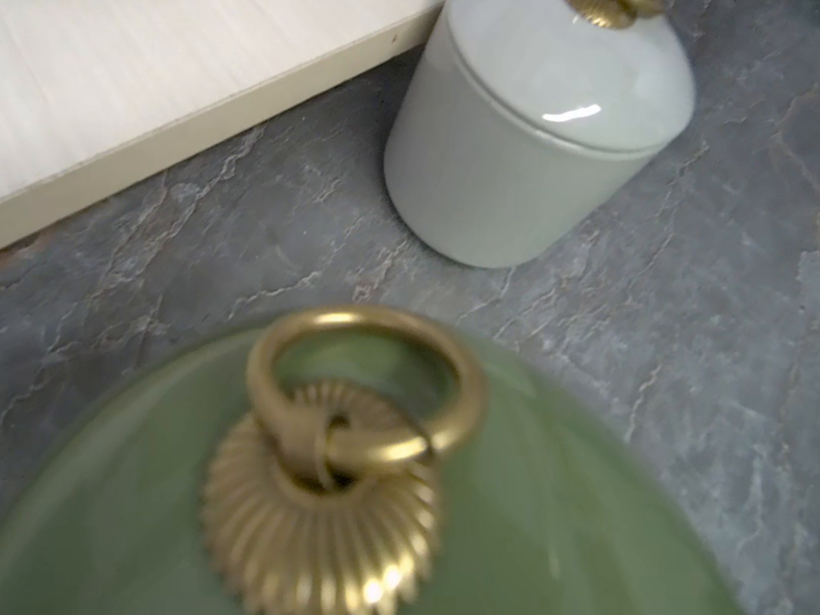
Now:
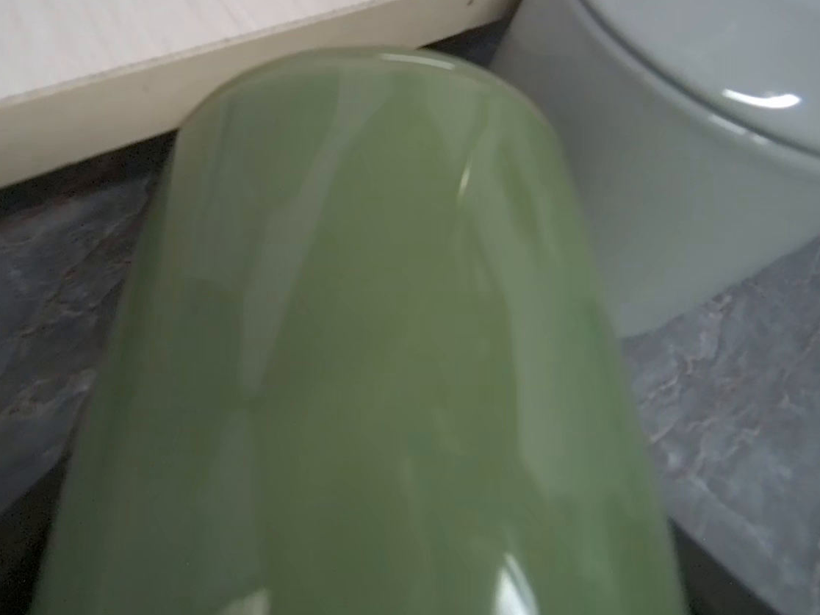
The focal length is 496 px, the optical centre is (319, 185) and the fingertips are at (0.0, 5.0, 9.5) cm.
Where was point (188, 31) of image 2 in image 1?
[207, 91]
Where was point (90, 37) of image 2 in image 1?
[146, 102]
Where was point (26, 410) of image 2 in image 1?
[105, 345]
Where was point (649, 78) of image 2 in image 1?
[496, 105]
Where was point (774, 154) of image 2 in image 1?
[571, 151]
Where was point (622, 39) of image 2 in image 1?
[480, 80]
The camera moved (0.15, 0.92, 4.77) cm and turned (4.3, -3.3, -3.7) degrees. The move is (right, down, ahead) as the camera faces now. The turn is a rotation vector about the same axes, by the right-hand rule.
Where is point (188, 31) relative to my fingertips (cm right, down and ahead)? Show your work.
Same point in image 1: (207, 91)
Lens distortion: small
Without the rotation = (207, 91) rotated by (-4.3, 3.3, 3.7) degrees = (243, 124)
Parallax in y = 124 - 31 = 93 px
Pixels from centre = 124 - 185 = -61 px
Depth = (focal length * move down - pixels from centre * move ahead) / parallax = (496 * 0.92 - (-61) * 4.77) / 93 = (456.32 - (-290.97)) / 93 = 747.29 / 93 = 8.0 cm
Right of the camera: about -2.1 cm
Down from the camera: about -2.3 cm
From the fingertips = (right, down, depth) - fingertips = (-2.1, -2.3, 8.0) - (0.0, 5.0, 9.5) = (-2.1, -7.3, -1.5) cm
If I closed now, would that point be between the fingertips? no
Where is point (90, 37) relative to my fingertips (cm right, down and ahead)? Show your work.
Same point in image 1: (146, 102)
Lens distortion: small
Without the rotation = (146, 102) rotated by (-4.3, 3.3, 3.7) degrees = (183, 131)
Parallax in y = 131 - 37 = 94 px
Pixels from centre = 131 - 185 = -54 px
Depth = (focal length * move down - pixels from centre * move ahead) / parallax = (496 * 0.92 - (-54) * 4.77) / 94 = (456.32 - (-257.58)) / 94 = 713.9 / 94 = 7.6 cm
Right of the camera: about -3.5 cm
Down from the camera: about -2.1 cm
From the fingertips = (right, down, depth) - fingertips = (-3.5, -2.1, 7.6) - (0.0, 5.0, 9.5) = (-3.5, -7.1, -1.9) cm
If I closed now, would that point be between the fingertips? no
